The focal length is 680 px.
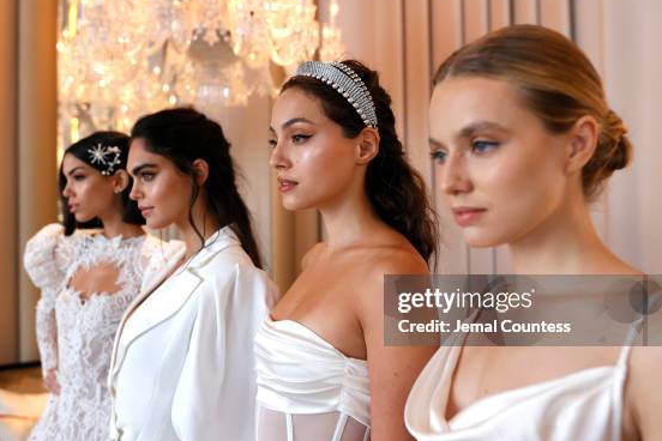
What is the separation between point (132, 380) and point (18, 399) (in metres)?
1.52

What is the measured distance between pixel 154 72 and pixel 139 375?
212cm

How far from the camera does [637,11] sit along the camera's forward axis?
5.43ft

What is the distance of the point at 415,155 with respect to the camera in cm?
260

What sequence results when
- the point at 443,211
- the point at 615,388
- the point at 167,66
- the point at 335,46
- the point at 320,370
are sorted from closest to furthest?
the point at 615,388
the point at 320,370
the point at 443,211
the point at 335,46
the point at 167,66

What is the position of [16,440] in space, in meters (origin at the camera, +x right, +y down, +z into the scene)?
(-1.40, 0.98, 2.98)

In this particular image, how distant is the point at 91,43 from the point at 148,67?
1.83 ft

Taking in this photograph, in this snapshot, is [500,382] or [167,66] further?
[167,66]

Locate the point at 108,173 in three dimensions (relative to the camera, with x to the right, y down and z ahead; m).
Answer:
(-0.89, -0.19, 2.68)

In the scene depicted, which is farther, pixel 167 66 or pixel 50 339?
pixel 167 66

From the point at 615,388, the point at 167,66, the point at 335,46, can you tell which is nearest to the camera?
the point at 615,388

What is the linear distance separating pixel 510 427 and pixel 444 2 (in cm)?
198

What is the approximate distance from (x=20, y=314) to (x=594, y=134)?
3.13 m

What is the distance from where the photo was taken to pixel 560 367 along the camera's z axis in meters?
0.89

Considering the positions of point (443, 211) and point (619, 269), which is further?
point (443, 211)

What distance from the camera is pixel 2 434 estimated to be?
2987 mm

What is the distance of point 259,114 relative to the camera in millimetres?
3840

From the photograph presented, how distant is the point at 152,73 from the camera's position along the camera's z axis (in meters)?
3.62

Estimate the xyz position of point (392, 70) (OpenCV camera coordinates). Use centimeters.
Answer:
(24, -60, 269)

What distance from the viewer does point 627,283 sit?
89 centimetres

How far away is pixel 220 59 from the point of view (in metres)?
3.48

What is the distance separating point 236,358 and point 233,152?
7.41ft

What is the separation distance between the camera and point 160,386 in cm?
189
